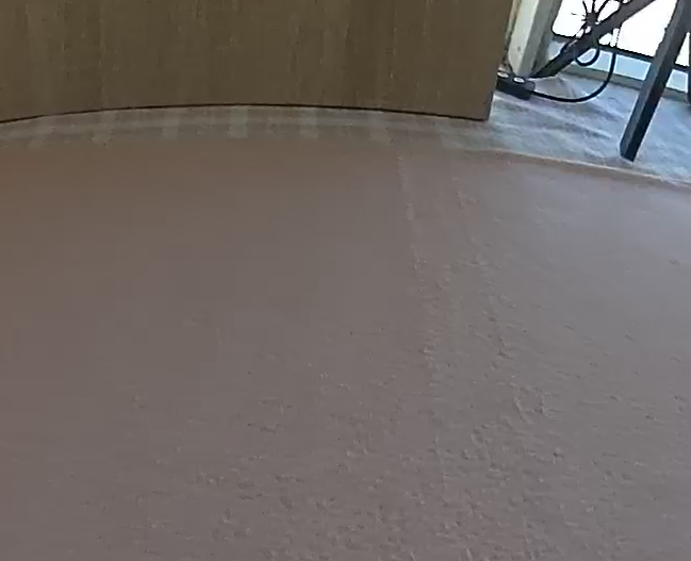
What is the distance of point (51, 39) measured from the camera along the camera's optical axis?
0.427m

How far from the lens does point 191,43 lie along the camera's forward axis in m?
0.442

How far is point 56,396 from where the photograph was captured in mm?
269

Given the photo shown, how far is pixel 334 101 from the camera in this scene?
475 millimetres

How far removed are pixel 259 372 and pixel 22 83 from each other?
324mm

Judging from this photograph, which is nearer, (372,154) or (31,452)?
(31,452)

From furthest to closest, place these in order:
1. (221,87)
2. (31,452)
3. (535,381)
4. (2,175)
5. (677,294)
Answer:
(221,87)
(2,175)
(677,294)
(535,381)
(31,452)

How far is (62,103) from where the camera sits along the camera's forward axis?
454 millimetres

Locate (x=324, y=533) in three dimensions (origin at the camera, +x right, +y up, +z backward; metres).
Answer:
(-0.009, -0.093, -0.230)

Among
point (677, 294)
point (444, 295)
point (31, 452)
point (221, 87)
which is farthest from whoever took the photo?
point (221, 87)

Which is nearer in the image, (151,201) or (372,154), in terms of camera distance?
(151,201)

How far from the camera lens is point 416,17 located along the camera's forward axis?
0.443m

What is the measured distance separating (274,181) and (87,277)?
0.419ft

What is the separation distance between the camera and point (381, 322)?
0.315 meters

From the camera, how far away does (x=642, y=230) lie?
404 millimetres

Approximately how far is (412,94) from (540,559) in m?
0.349

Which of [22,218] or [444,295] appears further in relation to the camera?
[22,218]

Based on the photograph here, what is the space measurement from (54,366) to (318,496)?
5.45 inches

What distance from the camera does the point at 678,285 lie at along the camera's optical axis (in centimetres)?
36.5

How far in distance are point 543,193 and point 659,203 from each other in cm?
9.4

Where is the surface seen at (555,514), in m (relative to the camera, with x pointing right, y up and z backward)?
(0.085, -0.092, -0.242)

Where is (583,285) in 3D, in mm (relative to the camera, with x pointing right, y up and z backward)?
(132, 1, -351)

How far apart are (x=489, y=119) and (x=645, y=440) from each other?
29.5 cm
